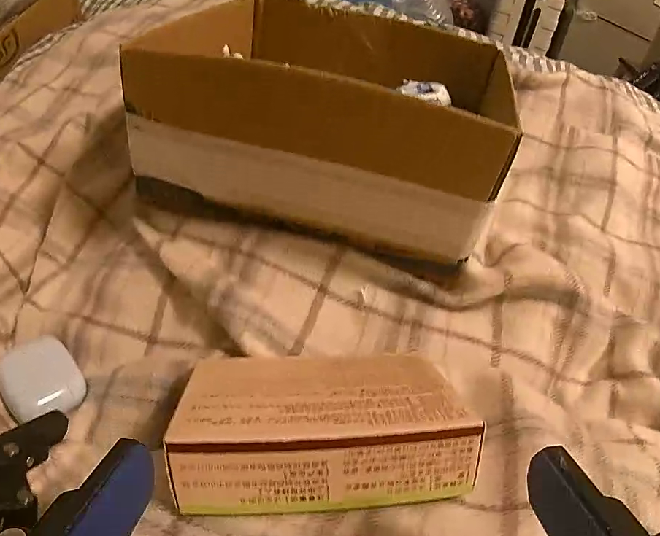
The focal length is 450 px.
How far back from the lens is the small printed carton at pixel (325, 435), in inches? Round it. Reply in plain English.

The camera's distance to the small printed carton at pixel (325, 435) comes out to 5 inches.

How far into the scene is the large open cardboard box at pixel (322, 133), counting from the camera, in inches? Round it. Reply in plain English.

Looking through the camera, the large open cardboard box at pixel (322, 133) is about 8 inches away.

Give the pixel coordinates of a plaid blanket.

(599, 278)

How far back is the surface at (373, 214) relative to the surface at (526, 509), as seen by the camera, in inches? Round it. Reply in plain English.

The distance from the camera to the surface at (373, 214) minus the distance to the surface at (526, 509) comes out to 4 inches.

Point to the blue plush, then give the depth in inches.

I can't see the blue plush here.

